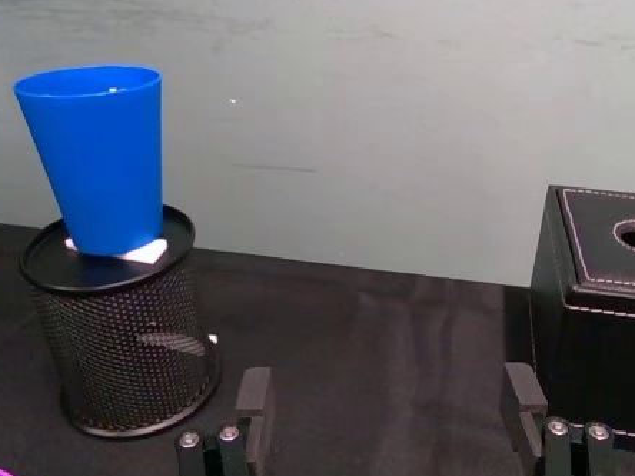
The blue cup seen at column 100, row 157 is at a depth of 24.7 cm.
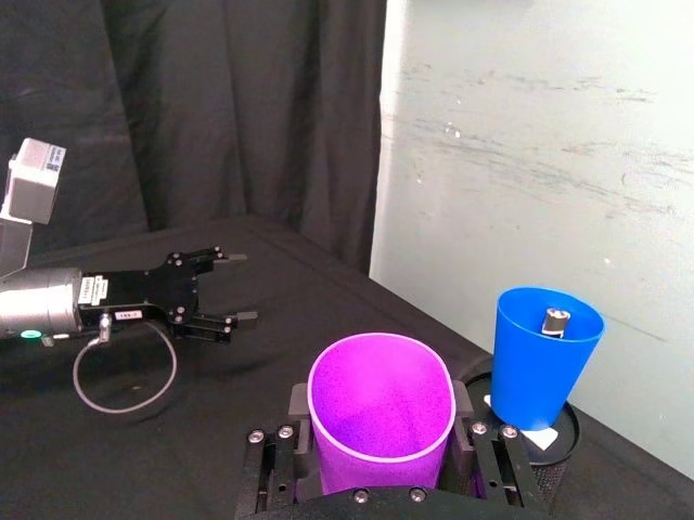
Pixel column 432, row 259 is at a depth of 96.2 cm.
